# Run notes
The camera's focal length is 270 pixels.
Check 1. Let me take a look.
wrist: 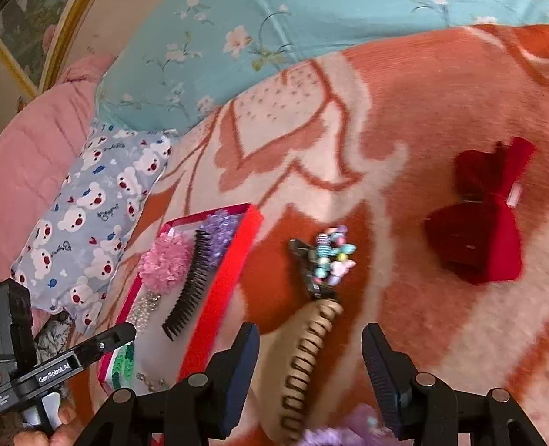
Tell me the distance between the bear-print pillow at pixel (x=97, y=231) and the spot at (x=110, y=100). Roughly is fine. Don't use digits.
forty centimetres
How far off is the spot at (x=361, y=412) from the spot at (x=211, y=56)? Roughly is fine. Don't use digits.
fifty-nine centimetres
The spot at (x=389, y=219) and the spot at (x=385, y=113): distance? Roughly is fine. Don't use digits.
seventeen centimetres
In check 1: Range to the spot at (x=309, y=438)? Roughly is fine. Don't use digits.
eleven centimetres
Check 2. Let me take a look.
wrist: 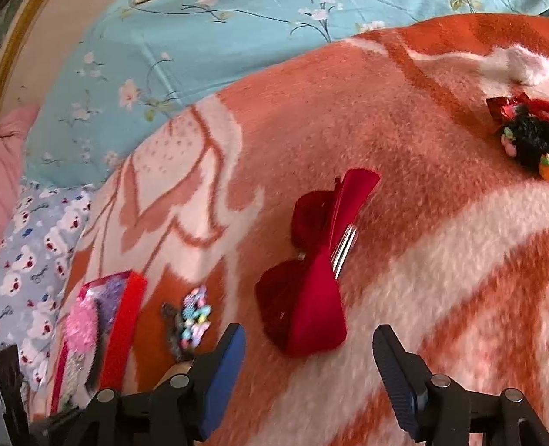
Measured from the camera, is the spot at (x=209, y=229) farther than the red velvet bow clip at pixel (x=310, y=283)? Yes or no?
yes
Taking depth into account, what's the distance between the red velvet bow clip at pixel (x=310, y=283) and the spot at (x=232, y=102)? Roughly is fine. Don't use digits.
thirty-two centimetres
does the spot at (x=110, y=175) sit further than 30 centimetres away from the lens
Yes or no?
yes
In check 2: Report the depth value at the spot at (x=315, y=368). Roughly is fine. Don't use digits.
thirteen centimetres
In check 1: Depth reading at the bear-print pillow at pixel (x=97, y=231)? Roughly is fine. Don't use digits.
fifty-one centimetres
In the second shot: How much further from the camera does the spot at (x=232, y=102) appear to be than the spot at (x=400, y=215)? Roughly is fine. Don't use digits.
twenty-one centimetres
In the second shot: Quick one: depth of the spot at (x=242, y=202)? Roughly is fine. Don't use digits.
thirty centimetres
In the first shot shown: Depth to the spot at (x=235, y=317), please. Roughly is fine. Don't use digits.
twenty-five centimetres
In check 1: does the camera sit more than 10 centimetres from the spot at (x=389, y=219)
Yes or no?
yes
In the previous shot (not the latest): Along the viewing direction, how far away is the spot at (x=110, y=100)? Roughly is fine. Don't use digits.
sixty-two centimetres
